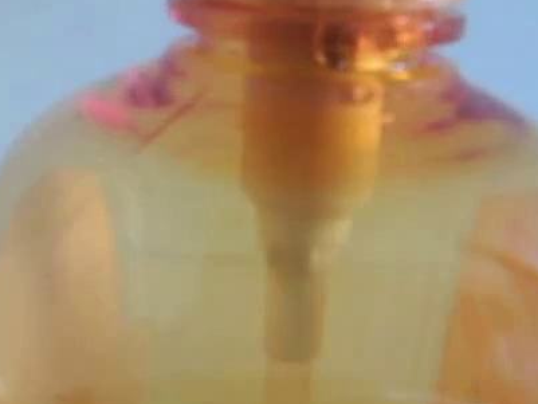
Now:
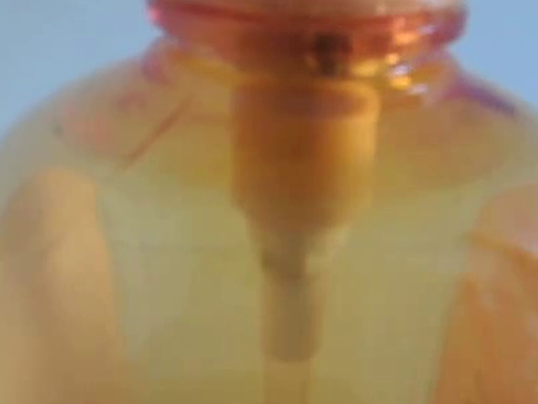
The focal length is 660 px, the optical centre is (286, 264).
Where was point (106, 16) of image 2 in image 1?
[134, 29]
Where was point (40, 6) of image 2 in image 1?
[70, 15]
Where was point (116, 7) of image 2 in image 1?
[144, 21]
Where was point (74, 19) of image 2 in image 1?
[102, 30]
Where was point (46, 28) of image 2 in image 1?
[74, 37]
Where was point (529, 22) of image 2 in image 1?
out of view
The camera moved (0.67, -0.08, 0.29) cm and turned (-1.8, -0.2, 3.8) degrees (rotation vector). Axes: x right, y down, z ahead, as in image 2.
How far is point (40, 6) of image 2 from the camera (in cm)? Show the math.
In image 1: (70, 15)
Lens distortion: small
Corrected for the turn = (70, 15) rotated by (1.8, 0.2, -3.8) degrees = (53, 6)
Shift in x = 53 − 40 = 13 px
Pixels from centre = 53 − 286 = -233 px
Depth = (focal length × move right − pixels from centre × move ahead) ÷ shift = (660 × 0.67 − (-233) × 0.29) ÷ 13 = (442.2 − (-67.57)) ÷ 13 = 509.77 ÷ 13 = 39.2 cm
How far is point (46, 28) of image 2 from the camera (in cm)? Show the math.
In image 1: (74, 37)
Lens distortion: small
Corrected for the turn = (74, 37) rotated by (1.8, 0.2, -3.8) degrees = (59, 29)
Shift in x = 59 − 46 = 13 px
Pixels from centre = 59 − 286 = -227 px
Depth = (focal length × move right − pixels from centre × move ahead) ÷ shift = (660 × 0.67 − (-227) × 0.29) ÷ 13 = (442.2 − (-65.83)) ÷ 13 = 508.03 ÷ 13 = 39.1 cm
